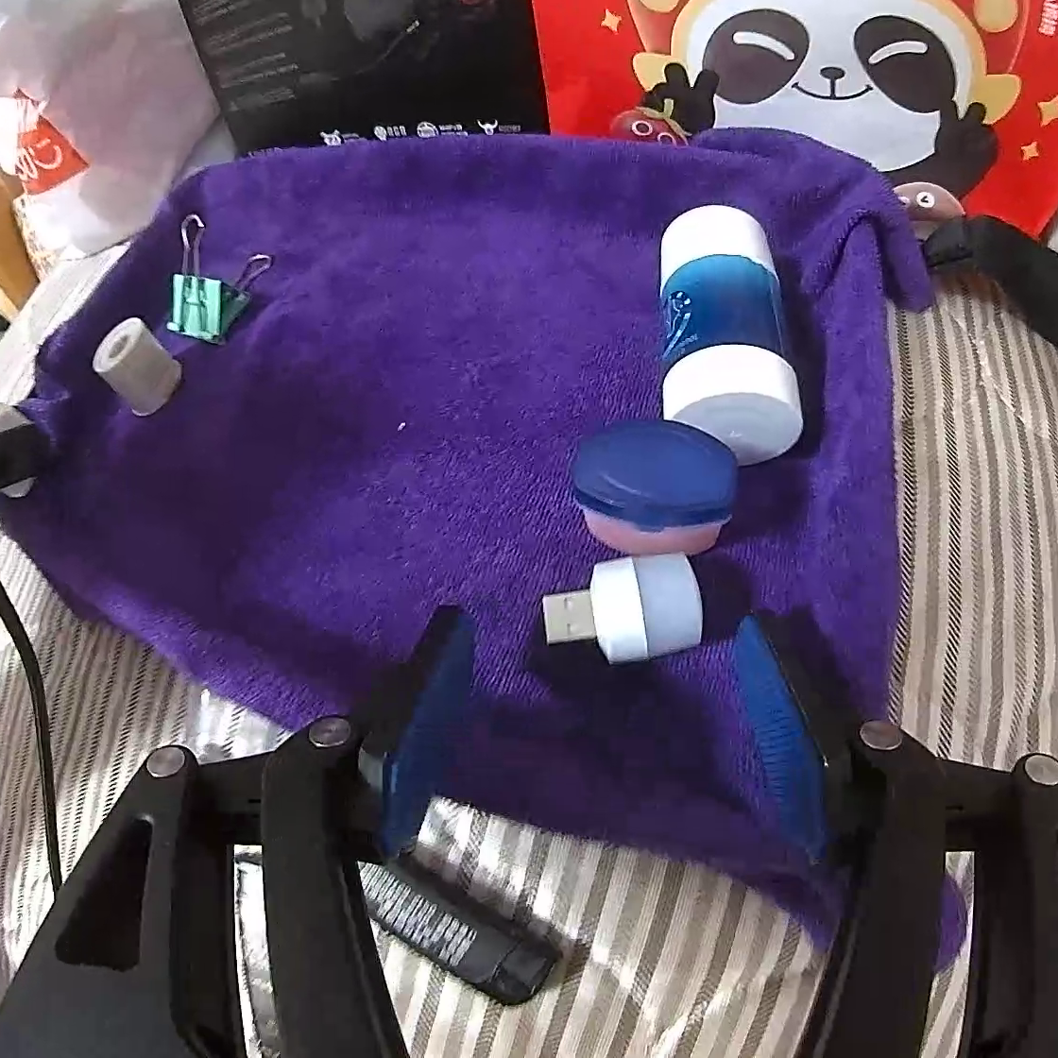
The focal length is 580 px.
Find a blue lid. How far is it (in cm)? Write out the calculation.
Location: (654, 475)
Edges: (572, 475), (736, 475)
Apparent size = 736 - 572 = 164 px
Physical size: about 3.5 cm
Distance from the camera = focal length * physical size / apparent size = 580 * 3.5 / 164 = 12.4 cm
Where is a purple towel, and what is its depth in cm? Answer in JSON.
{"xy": [349, 467], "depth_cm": 16.7}
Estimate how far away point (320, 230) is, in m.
0.228
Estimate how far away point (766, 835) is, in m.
0.109
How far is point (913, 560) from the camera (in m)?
0.148
